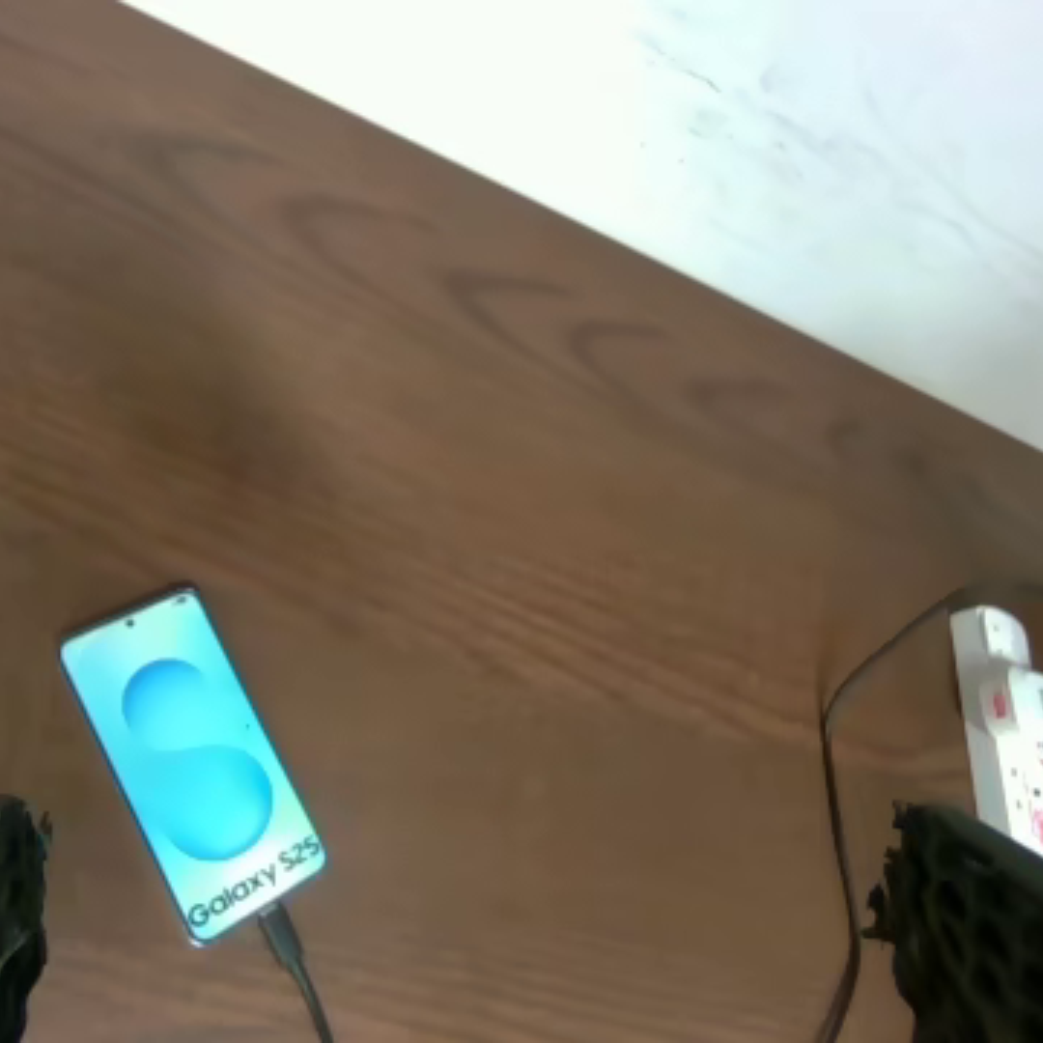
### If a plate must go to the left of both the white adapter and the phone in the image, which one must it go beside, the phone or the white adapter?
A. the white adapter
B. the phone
B.

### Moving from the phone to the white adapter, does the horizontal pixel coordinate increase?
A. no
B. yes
B.

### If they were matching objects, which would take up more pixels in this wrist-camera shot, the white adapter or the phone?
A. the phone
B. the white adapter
A.

